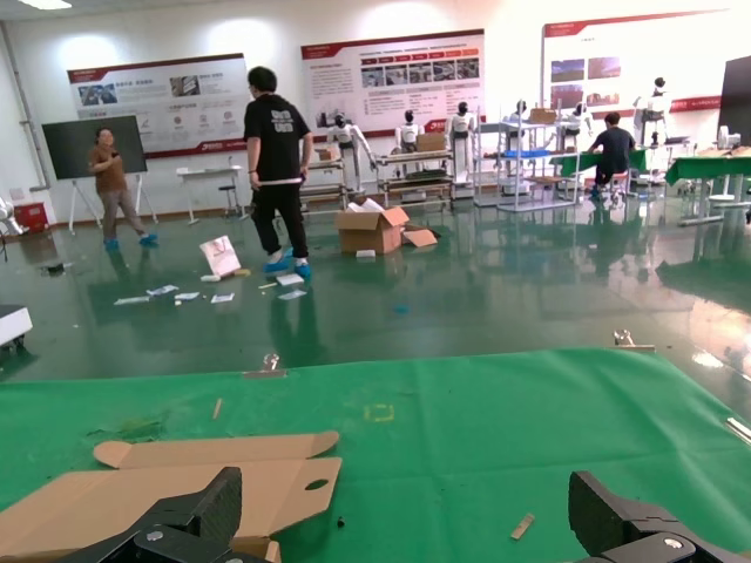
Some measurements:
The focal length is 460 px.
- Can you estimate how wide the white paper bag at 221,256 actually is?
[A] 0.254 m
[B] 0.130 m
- [A]
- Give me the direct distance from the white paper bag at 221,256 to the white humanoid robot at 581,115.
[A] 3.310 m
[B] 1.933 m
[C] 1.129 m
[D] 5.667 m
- [D]
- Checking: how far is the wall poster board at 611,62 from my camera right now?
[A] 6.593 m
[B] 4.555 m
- [A]
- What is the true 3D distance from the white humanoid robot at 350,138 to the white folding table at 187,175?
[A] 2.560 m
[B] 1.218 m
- [A]
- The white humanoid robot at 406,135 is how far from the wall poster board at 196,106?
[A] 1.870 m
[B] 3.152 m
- [B]
